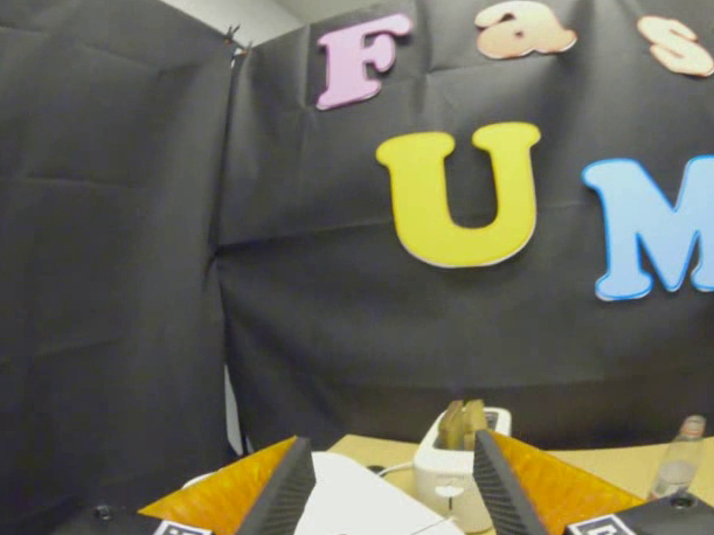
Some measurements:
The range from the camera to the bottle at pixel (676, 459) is 23.6 cm.
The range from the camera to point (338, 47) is 98.3 cm.
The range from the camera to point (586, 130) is 62.4 cm.
